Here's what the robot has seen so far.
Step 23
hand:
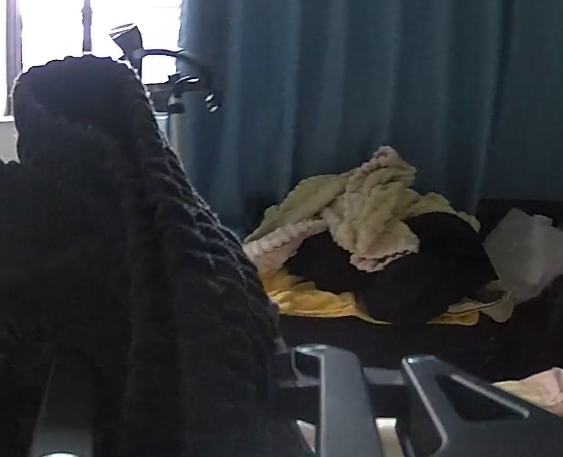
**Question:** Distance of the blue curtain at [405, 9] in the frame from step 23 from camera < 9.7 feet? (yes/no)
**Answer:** yes

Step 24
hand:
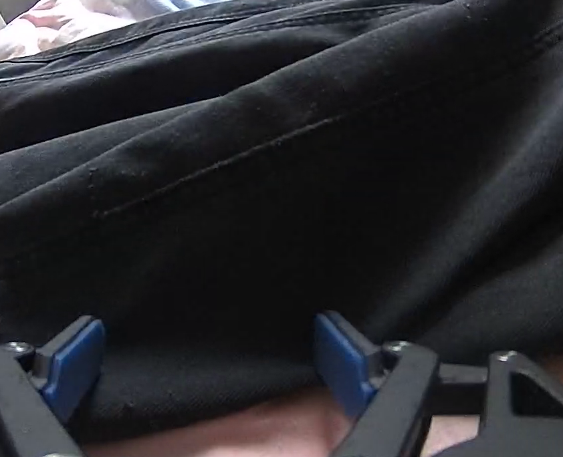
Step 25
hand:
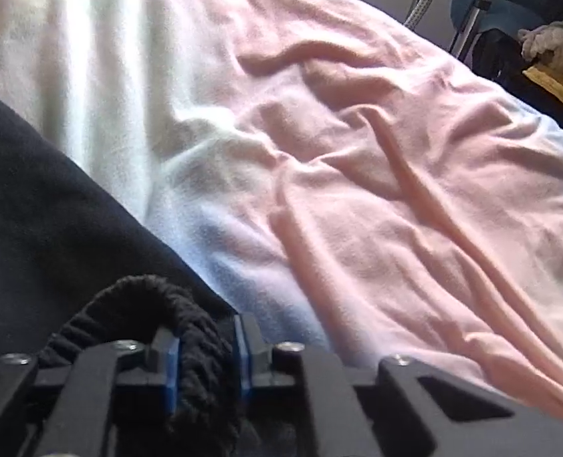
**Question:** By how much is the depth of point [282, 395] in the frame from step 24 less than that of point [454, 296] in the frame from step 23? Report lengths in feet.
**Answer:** 3 feet

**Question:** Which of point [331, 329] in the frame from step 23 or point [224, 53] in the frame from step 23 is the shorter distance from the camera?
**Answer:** point [331, 329] in the frame from step 23

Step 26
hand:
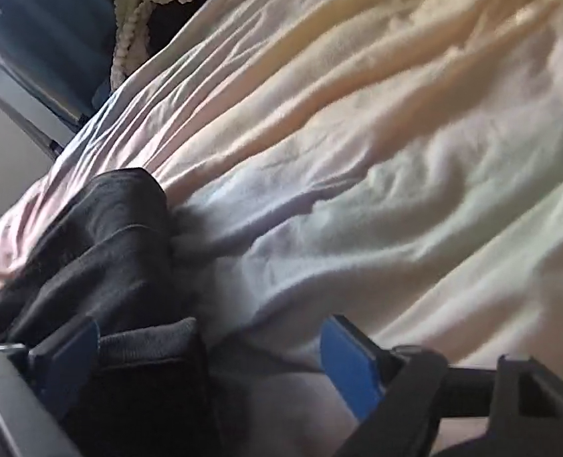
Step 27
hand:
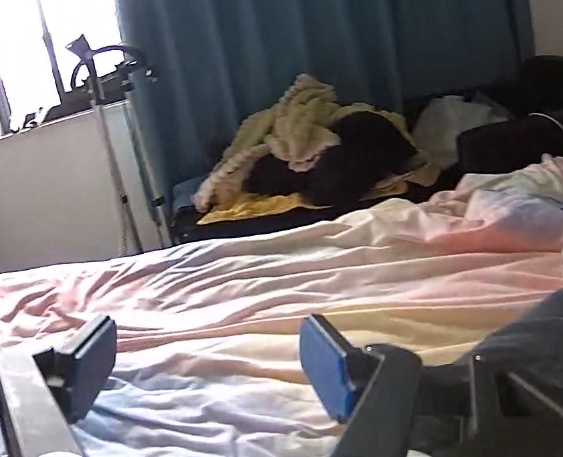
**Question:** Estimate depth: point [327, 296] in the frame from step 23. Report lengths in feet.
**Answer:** 4 feet

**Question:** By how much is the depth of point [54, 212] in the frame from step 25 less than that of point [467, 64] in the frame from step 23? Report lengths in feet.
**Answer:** 4 feet

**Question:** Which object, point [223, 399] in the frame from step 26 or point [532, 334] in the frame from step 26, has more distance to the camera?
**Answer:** point [223, 399] in the frame from step 26

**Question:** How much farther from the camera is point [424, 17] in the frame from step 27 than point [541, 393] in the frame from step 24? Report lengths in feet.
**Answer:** 6 feet

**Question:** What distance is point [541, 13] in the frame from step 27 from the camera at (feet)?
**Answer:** 6 feet

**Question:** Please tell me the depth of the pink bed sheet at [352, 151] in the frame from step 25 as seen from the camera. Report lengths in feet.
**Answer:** 1 foot

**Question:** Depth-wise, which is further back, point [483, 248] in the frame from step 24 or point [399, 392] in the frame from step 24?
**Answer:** point [483, 248] in the frame from step 24

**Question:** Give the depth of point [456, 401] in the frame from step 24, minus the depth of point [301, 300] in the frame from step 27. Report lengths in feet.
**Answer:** -2 feet

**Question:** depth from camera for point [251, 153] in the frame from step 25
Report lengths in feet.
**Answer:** 1 foot

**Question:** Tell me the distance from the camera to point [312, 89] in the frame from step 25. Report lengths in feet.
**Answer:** 1 foot

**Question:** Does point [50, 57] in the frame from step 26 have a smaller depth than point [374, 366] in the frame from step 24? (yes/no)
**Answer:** no

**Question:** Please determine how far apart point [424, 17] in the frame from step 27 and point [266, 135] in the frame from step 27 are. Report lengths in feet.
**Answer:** 3 feet

